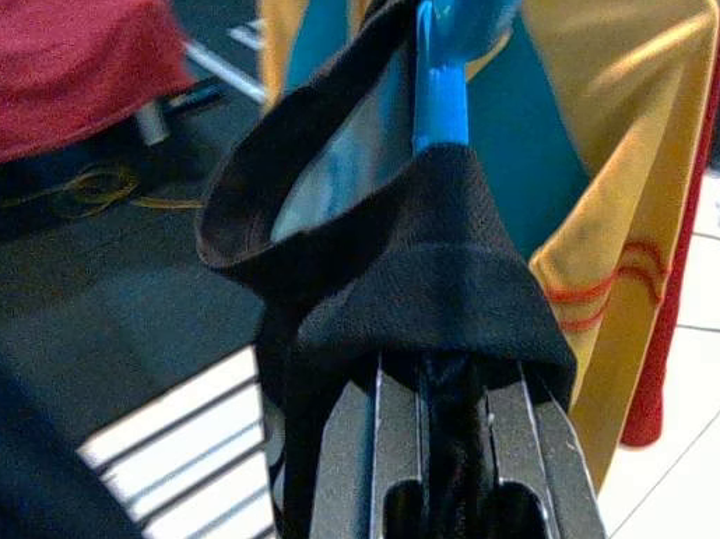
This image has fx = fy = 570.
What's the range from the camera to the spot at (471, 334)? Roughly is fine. 3 inches
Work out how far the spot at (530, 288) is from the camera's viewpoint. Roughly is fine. 3 inches
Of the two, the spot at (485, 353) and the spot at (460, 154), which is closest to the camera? the spot at (485, 353)
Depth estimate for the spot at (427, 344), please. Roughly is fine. 3 inches
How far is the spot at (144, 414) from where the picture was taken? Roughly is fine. 35 inches
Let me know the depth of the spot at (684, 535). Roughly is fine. 33 inches
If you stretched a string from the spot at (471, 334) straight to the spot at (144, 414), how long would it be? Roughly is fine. 36 inches
